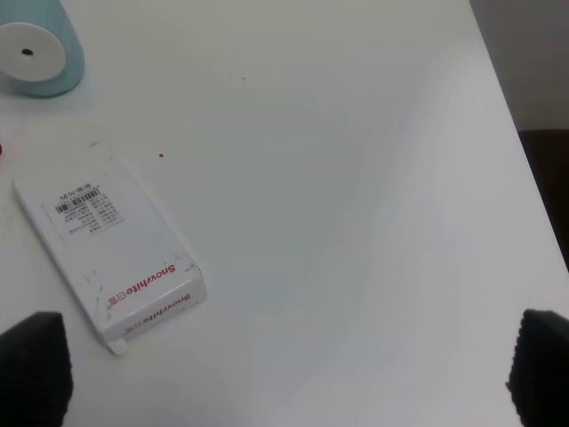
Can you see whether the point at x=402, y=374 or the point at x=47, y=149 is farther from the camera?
The point at x=47, y=149

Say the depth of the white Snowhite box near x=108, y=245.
Roughly 0.345 m

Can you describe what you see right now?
I see a white tabletop with a white Snowhite box on the left, part of a blue object with a pale round face in the top left corner, and dark gripper fingertips at the bottom corners.

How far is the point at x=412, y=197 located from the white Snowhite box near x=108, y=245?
Roughly 0.220 m

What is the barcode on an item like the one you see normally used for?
Scanning to identify the product.

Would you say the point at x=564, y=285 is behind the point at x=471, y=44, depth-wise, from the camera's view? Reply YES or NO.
NO

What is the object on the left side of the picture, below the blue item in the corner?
It is a white box with red lettering and a barcode label.

